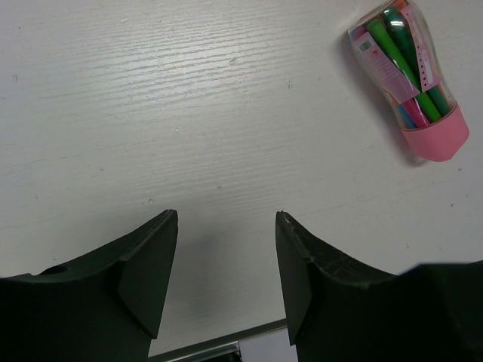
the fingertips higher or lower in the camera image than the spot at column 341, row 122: Lower.
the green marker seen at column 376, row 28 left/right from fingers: Right 10.1 centimetres.
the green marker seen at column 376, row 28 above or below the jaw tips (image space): Above.
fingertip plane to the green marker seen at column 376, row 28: 13.1 centimetres.
